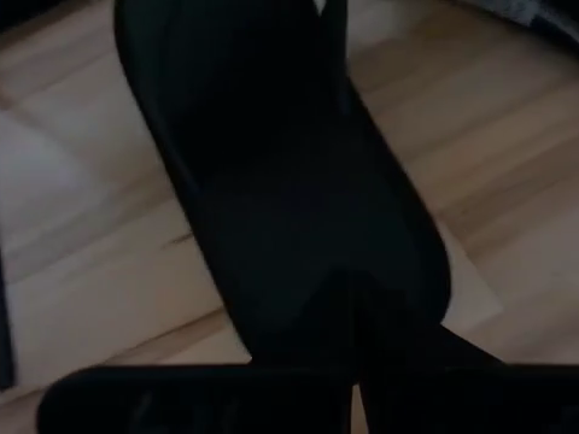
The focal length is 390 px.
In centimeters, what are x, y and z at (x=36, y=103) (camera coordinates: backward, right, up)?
(-24.2, -15.1, 6.8)

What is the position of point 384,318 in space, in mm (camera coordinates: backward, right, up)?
(-73, 18, -19)

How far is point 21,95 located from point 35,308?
0.137 meters

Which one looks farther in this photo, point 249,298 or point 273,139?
point 273,139

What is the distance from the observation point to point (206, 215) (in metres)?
0.179

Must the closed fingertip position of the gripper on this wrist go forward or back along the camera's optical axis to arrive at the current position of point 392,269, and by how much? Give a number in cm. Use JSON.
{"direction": "forward", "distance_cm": 4.5}

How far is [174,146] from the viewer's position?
7.62 inches

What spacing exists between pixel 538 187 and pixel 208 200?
0.468 ft

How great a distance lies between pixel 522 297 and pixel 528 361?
2.3cm

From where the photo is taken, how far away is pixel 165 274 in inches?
7.14

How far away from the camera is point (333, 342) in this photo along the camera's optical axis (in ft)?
0.209

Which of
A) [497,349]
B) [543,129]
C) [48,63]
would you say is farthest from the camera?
[48,63]

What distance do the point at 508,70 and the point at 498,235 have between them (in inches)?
3.23

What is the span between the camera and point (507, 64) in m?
0.178

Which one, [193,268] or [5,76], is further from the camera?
[5,76]

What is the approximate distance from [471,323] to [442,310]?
0.012 m

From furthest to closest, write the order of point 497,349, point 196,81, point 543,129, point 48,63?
point 48,63, point 196,81, point 543,129, point 497,349

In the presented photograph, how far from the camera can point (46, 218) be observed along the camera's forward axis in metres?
0.209

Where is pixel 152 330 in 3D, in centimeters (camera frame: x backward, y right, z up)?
(-17.3, -5.9, -5.0)

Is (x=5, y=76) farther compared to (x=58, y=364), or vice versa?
(x=5, y=76)

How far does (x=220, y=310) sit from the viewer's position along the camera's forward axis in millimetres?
169

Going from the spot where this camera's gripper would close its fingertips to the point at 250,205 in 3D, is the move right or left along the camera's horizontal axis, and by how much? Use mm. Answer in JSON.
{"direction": "left", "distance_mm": 34}

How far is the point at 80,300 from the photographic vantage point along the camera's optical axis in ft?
0.614

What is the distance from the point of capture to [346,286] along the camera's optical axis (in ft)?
0.301

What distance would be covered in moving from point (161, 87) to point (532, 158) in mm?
179

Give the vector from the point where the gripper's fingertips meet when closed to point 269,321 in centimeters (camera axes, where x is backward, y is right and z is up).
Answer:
(-4.9, -2.5, -2.2)

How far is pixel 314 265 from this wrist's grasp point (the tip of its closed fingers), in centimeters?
5.2
